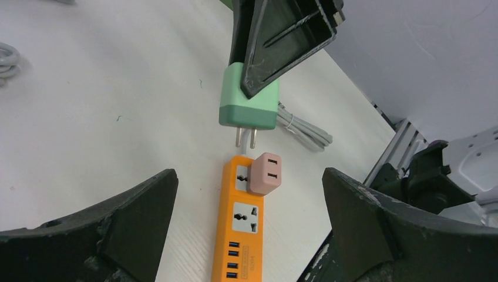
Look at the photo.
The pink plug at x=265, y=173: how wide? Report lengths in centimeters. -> Around 4.1 centimeters across.
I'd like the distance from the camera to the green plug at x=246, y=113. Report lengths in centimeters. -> The camera is 18.3 centimeters from the green plug at x=246, y=113.
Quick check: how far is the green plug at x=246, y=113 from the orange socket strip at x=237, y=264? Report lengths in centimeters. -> It comes to 18.2 centimeters.
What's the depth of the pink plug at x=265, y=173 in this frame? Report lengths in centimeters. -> Approximately 29.0 centimeters.
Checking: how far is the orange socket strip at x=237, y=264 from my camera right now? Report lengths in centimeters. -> Depth: 27.7 centimeters.
